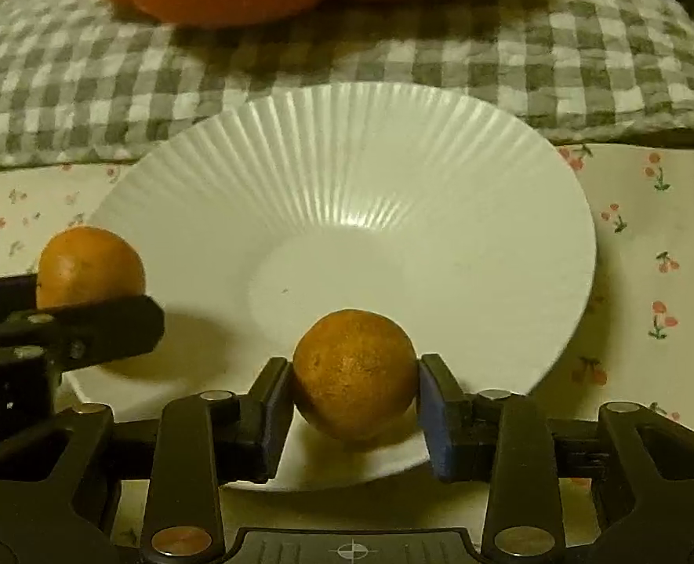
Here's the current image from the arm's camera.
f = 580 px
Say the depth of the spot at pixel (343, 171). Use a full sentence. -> The distance between the lens and the spot at pixel (343, 171) is 280mm.
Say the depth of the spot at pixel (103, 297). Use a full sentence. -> The distance between the lens and the spot at pixel (103, 297) is 168mm.
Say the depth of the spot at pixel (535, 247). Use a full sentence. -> The distance between the lens and the spot at pixel (535, 247) is 210mm.
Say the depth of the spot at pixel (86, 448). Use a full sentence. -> The distance between the lens and the spot at pixel (86, 448) is 78mm.
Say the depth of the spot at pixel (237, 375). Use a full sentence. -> The distance between the lens and the spot at pixel (237, 375) is 213mm.
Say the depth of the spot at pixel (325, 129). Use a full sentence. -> The distance between the lens and the spot at pixel (325, 129) is 287mm.
